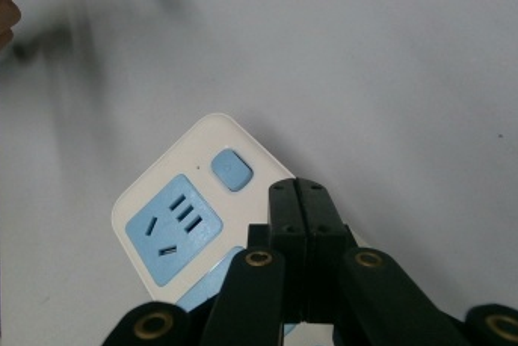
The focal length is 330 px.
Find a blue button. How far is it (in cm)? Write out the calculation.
Location: (233, 168)
Endpoints: (221, 179), (241, 159)
Apparent size = √((241 − 221)² + (179 − 159)²) = 28 px
True size ≈ 1.1 cm
Distance = focal length × true size / apparent size = 330 × 1.1 / 28 = 13.0 cm
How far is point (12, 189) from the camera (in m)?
0.22
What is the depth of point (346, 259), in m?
0.07
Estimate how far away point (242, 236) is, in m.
0.12
